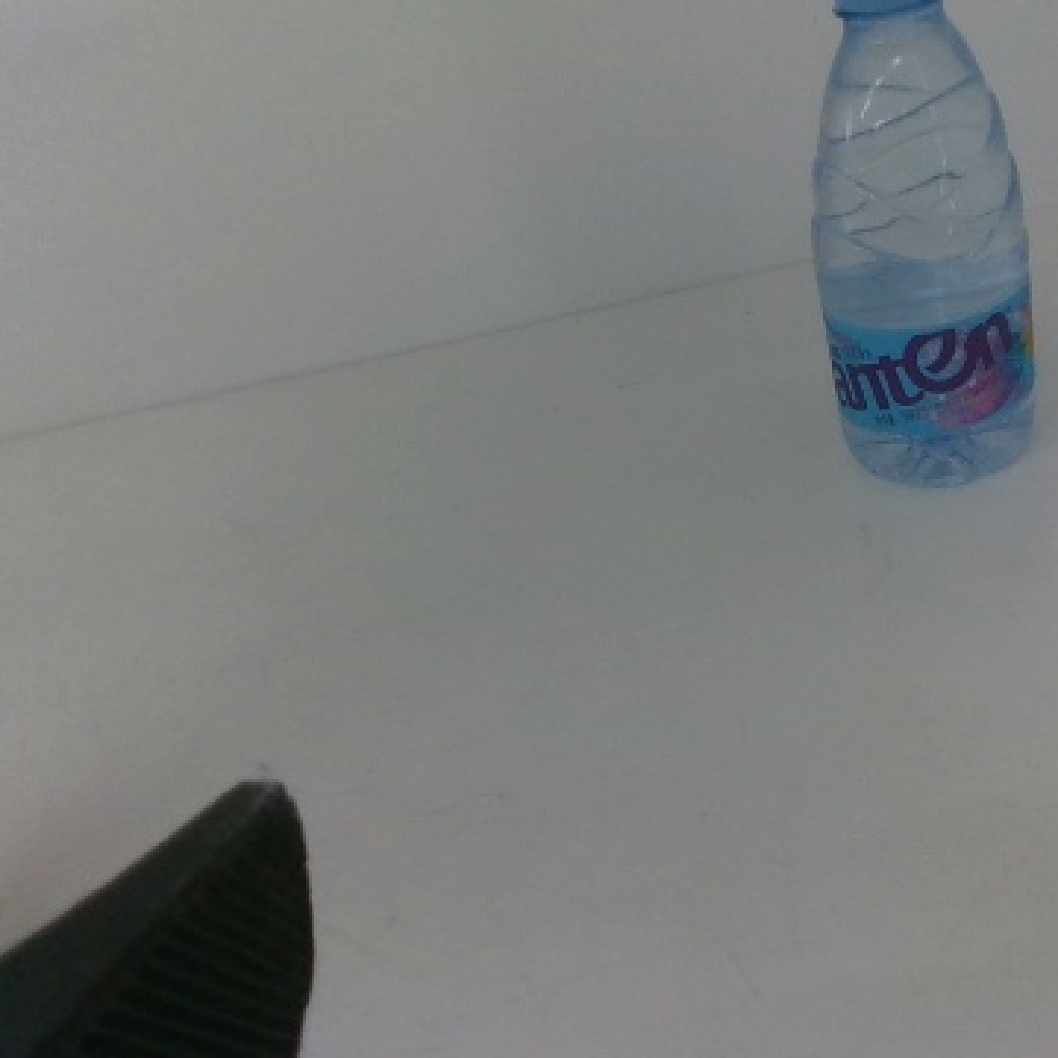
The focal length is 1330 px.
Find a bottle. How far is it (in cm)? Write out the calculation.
Pixel: (918, 224)
Endpoints: (816, 247), (1024, 234)
Size in the image = sqrt((1024 - 816)^2 + (247 - 234)^2) = 208 px
Real size ≈ 6.3 cm
Distance from the camera = focal length * real size / size in the image = 1330 * 6.3 / 208 = 40.3 cm
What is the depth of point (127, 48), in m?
0.55
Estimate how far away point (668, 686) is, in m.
0.38
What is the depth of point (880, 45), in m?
0.38
